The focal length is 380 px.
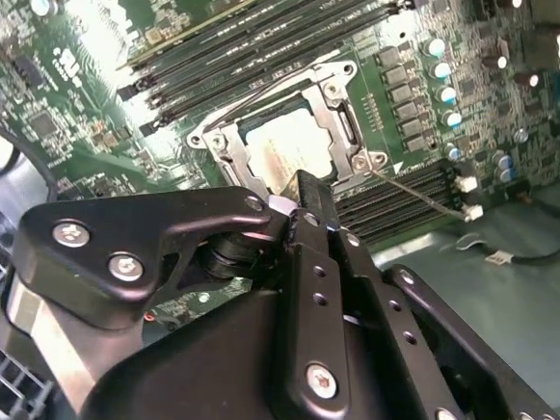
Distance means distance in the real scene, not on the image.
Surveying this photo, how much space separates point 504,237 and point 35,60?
0.285 m

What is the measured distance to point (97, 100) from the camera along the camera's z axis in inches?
8.44

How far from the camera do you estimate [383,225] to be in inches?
9.94

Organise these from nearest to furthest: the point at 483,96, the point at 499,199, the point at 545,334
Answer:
1. the point at 545,334
2. the point at 483,96
3. the point at 499,199

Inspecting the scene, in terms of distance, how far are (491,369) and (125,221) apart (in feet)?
0.300

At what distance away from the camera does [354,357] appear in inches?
3.15

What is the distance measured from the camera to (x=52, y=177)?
0.724 feet

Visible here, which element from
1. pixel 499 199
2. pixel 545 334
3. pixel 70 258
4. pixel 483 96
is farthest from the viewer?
pixel 499 199

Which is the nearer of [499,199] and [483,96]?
[483,96]

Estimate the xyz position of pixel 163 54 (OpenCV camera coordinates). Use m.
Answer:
(-0.062, -0.083, 0.203)

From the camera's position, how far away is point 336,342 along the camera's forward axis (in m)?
0.072

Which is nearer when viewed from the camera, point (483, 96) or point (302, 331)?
point (302, 331)

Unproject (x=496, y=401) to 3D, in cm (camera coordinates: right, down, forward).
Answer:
(4.8, 4.2, 8.3)

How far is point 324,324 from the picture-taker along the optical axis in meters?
0.076

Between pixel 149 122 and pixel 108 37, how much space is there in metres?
0.048

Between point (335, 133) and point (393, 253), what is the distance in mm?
97

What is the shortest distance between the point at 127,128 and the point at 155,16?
0.207 feet

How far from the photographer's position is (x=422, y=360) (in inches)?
3.04

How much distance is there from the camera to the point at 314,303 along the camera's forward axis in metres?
0.080

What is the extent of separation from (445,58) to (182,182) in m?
0.168

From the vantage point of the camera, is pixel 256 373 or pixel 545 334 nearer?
pixel 256 373

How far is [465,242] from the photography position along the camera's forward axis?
23.8 centimetres

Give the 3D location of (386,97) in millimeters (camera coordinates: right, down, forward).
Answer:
(61, -64, 217)
